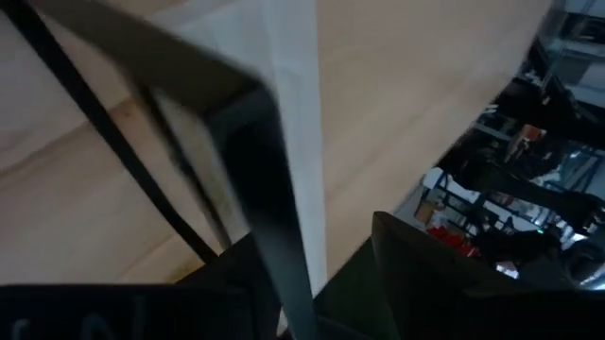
Question: Let me know the depth of the point at x=479, y=277. (in centimeters) Roughly is fine.
Answer: Approx. 6 cm

Question: Which is closer to the camera if you compare the point at x=67, y=140 and the point at x=169, y=225?
Answer: The point at x=67, y=140

Question: Say the depth of the point at x=45, y=116. (in centimeters) Roughly is fine.
Answer: Approx. 17 cm

